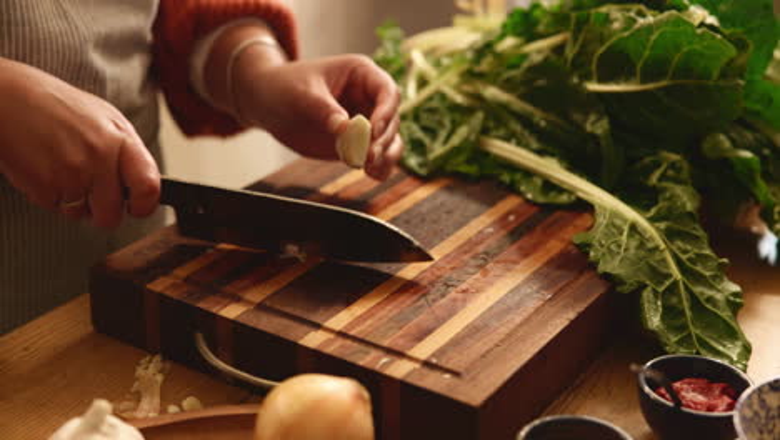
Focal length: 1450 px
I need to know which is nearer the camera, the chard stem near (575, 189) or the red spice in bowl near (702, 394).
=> That's the red spice in bowl.
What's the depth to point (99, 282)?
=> The depth is 97.7 centimeters.
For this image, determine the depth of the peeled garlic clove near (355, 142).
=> Around 101.6 centimeters.
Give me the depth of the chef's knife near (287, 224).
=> It's about 95.5 centimeters away.
